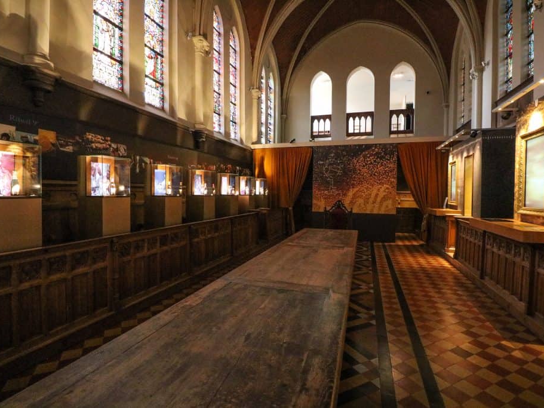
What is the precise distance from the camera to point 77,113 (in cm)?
447

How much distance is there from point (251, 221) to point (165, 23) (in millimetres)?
4824

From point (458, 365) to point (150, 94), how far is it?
6.58 metres

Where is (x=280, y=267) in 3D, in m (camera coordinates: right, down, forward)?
(0.09, 0.62, 3.03)

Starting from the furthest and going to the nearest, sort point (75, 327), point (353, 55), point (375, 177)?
point (353, 55)
point (375, 177)
point (75, 327)

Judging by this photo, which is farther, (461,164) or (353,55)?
(353,55)

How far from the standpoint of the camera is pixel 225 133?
30.0 feet

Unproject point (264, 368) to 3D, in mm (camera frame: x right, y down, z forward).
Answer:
(-28, 681, 1276)

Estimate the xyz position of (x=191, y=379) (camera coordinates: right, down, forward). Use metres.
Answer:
(-0.31, 0.68, 1.20)

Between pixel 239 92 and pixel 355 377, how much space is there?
927cm

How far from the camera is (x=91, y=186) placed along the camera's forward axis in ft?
12.9

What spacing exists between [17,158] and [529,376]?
16.3 feet

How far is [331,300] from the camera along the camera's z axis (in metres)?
2.12

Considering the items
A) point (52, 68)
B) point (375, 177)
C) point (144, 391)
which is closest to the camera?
point (144, 391)

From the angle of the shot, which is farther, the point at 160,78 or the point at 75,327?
the point at 160,78

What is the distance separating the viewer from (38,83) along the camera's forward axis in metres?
3.81

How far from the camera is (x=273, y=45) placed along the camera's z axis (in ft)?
42.1

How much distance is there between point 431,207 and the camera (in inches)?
392

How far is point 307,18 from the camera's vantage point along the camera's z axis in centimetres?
1284

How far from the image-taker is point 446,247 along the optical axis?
7.51 m

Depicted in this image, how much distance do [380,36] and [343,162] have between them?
683cm

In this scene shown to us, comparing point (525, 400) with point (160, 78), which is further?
point (160, 78)

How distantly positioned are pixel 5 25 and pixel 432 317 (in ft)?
20.3
